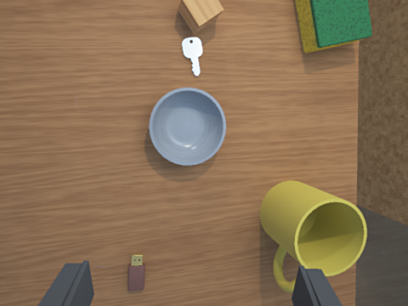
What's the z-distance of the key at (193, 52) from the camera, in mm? About 329 millimeters.
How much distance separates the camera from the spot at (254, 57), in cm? Somewhere near 34.6 centimeters.
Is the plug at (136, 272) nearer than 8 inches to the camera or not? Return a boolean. False
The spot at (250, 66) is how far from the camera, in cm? Estimated at 34.7 centimeters.
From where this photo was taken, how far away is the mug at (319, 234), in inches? Maybe 14.3 inches.
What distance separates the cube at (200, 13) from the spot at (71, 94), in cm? Estimated: 15.1 centimeters.
